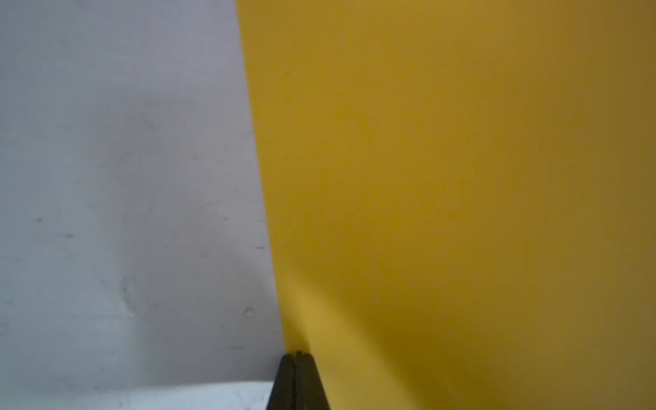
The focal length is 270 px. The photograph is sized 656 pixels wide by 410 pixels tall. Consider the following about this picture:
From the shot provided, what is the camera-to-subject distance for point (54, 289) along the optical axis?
6.1cm

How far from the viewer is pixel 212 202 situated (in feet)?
0.230

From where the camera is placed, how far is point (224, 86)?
63 mm

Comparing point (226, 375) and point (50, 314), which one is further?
point (226, 375)

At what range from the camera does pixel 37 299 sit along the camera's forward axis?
0.060 m

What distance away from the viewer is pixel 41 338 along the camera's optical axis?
6.3 centimetres

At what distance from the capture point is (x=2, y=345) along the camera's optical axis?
0.060m

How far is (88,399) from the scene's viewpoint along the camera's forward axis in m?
0.072

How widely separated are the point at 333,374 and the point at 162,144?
0.090 meters

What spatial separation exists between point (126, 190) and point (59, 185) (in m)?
0.013

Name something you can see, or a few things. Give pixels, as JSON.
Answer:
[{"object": "yellow paper", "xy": [463, 182]}]

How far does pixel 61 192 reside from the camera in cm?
5.6

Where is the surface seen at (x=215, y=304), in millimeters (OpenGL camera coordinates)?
(-34, -28, -79)

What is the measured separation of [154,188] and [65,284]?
0.032 m

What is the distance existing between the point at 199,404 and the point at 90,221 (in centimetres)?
6.6

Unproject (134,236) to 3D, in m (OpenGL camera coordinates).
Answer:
(-0.049, -0.008, -0.065)

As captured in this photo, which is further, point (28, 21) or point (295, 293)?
point (295, 293)

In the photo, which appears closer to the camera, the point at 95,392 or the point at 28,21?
the point at 28,21
